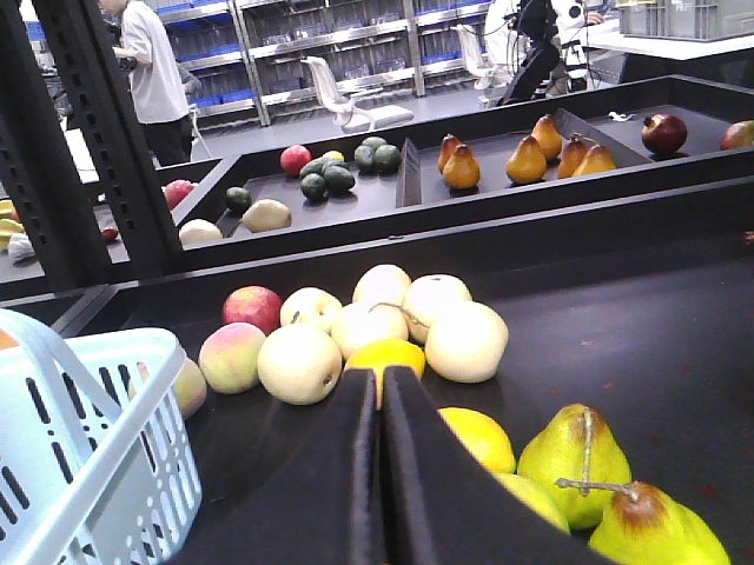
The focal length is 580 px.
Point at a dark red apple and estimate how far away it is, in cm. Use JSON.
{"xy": [297, 155], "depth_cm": 149.4}
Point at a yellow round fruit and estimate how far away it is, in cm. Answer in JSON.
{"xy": [483, 436], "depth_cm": 43.8}
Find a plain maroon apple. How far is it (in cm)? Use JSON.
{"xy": [663, 132], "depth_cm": 109.3}
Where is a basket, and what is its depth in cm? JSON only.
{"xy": [100, 487], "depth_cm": 33.2}
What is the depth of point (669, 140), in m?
1.098
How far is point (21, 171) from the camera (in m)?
0.804
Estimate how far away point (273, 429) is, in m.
0.584
